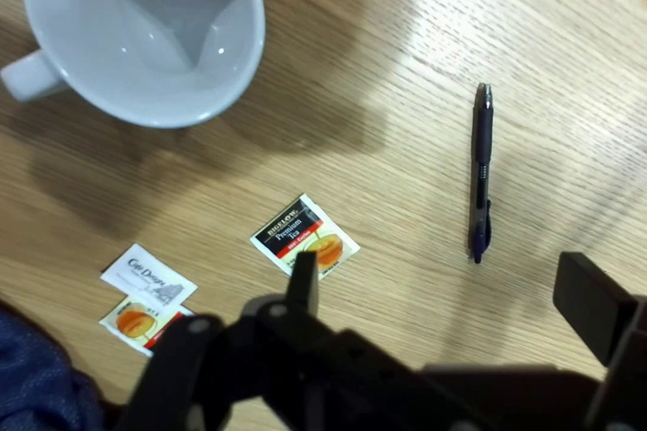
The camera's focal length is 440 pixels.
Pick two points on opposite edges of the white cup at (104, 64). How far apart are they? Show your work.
Real size ≈ 10.8 cm
Endpoints: (11, 64), (258, 64)
Apparent size = 258 - 11 = 247 px
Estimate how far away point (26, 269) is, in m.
0.319
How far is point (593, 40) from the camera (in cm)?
28.3
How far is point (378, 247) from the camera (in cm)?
34.0
